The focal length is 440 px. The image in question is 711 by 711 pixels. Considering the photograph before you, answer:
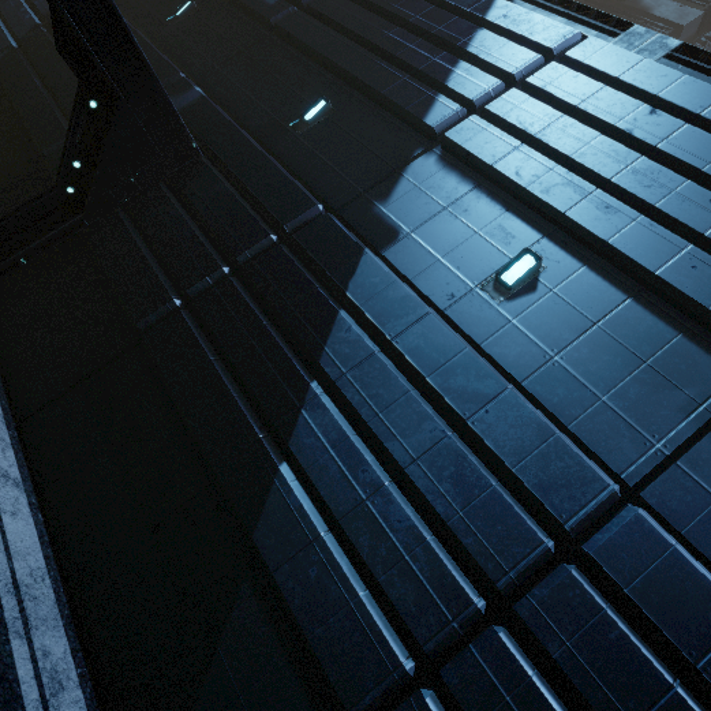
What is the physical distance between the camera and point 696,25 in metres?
23.2

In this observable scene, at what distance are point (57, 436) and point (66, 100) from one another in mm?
8773

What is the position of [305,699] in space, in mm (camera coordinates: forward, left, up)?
(4322, 516, -3530)

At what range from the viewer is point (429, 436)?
5.17 m

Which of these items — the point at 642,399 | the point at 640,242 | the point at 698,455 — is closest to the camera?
the point at 698,455

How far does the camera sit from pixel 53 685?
442 cm

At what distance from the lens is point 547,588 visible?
13.7 ft

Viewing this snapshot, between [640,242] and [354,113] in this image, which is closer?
[640,242]

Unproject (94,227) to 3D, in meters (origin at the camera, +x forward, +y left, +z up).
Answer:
(8.36, 4.81, 2.35)

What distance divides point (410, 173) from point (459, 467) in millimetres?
5215

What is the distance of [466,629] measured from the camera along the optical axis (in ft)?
13.8

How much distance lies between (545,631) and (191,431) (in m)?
4.74

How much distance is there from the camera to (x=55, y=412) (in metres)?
6.74

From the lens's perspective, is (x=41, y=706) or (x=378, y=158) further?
(x=378, y=158)

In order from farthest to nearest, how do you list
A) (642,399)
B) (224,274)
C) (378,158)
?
(378,158) > (224,274) > (642,399)

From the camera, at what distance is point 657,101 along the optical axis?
712cm

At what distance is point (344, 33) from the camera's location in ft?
32.9

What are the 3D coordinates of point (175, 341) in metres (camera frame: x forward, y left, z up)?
(6.66, 2.70, 0.19)

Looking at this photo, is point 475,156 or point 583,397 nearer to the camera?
point 583,397

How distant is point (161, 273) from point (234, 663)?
5.85 metres

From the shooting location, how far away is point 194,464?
5853mm

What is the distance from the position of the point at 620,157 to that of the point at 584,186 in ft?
2.56

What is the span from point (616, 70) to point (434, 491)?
7838 millimetres
